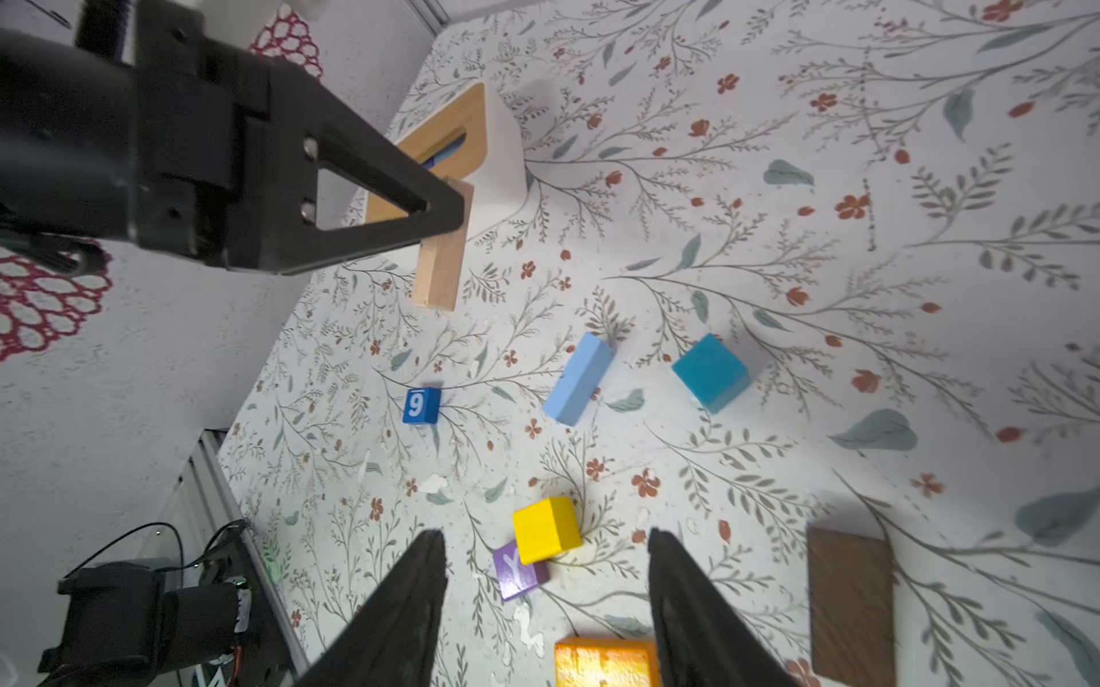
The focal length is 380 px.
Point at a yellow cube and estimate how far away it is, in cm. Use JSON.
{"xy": [547, 533], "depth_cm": 23.3}
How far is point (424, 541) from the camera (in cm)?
8.6
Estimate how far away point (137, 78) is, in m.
0.101
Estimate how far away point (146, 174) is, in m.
0.104
